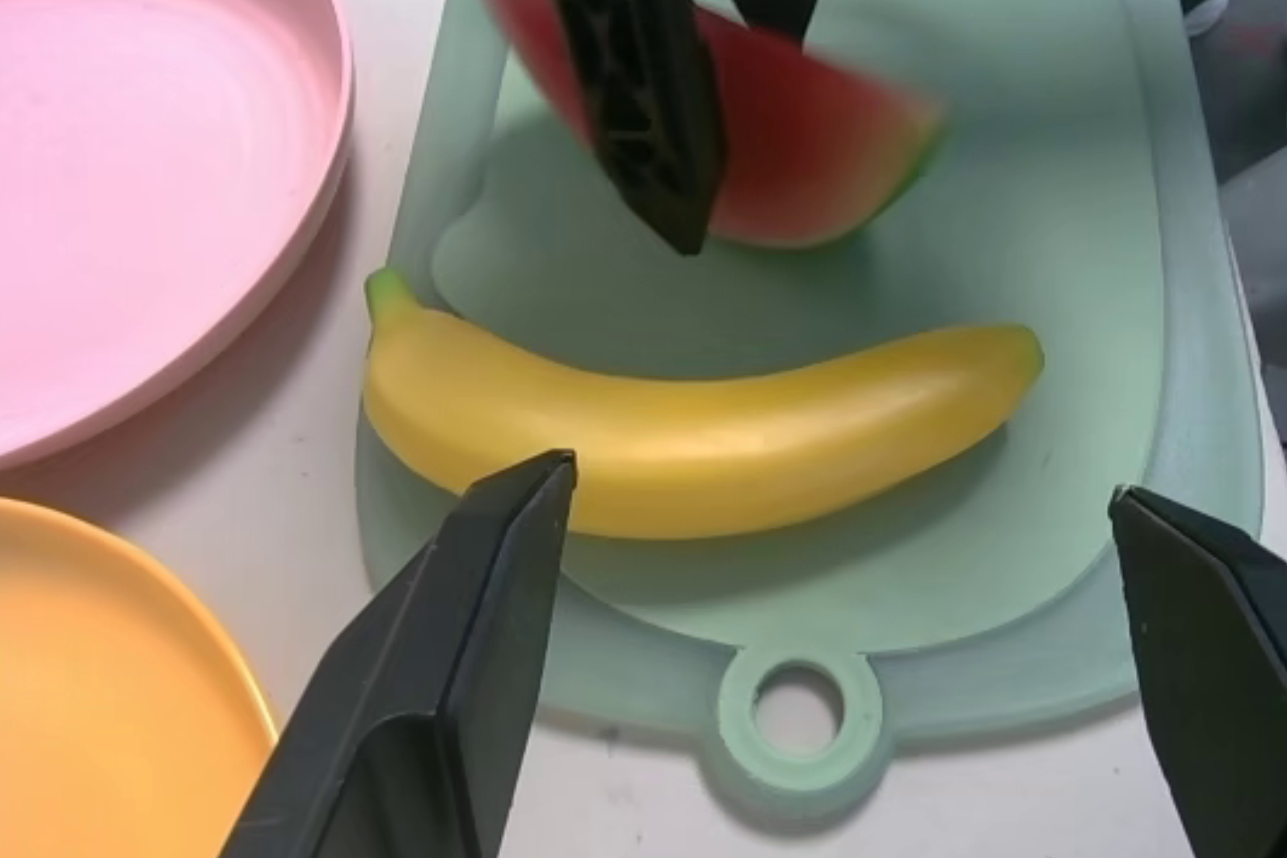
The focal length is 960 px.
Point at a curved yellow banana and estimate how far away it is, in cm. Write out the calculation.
Location: (684, 459)
Endpoints: (365, 391), (973, 445)
Size in pixels = √((973 - 365)² + (445 - 391)²) = 610 px
Physical size ≈ 12.4 cm
Depth = focal length · physical size / size in pixels = 960 · 12.4 / 610 = 19.5 cm
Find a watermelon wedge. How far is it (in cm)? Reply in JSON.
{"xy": [825, 144], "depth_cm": 19.5}
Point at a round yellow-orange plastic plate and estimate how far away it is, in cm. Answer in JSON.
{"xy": [129, 728], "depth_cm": 19.1}
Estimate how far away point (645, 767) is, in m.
0.192
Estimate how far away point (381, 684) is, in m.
0.081
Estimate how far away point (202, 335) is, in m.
0.205
